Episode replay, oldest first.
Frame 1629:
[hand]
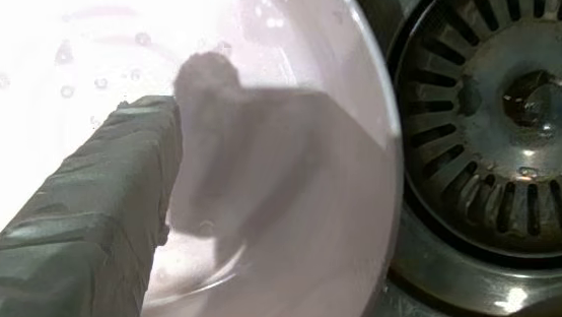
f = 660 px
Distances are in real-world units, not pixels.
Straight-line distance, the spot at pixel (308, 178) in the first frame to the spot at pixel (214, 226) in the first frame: 30 mm.
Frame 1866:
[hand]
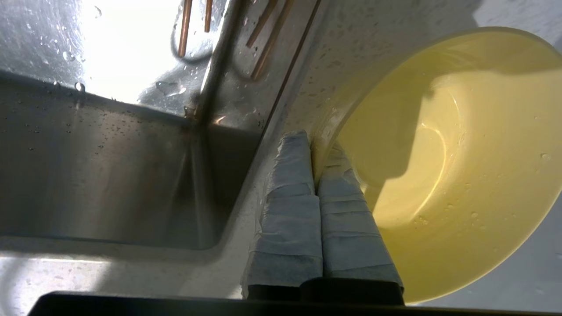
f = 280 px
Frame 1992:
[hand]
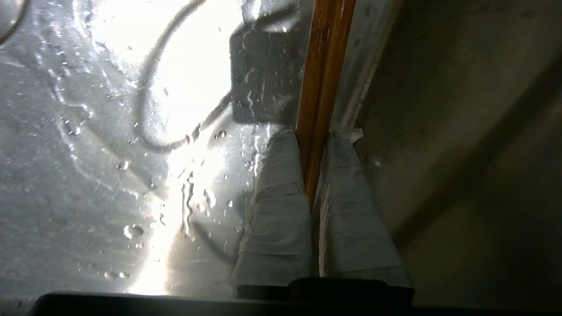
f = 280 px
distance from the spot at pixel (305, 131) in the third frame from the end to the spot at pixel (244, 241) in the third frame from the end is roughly 35 mm
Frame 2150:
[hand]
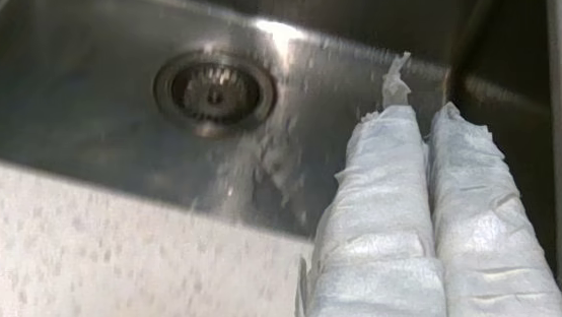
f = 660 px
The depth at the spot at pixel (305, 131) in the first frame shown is 173 mm.
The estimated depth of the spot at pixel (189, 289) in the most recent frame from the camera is 284 mm.
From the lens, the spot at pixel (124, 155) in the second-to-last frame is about 196 mm away.
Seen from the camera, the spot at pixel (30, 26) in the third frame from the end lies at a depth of 290 mm.
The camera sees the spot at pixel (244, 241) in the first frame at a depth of 181 mm.
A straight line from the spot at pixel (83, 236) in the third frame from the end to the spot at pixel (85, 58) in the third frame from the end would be 211 mm long.
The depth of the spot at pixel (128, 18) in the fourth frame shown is 717 mm.
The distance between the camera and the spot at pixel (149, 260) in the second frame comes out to 213 mm.
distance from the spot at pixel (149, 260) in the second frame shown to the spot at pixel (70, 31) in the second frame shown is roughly 263 mm
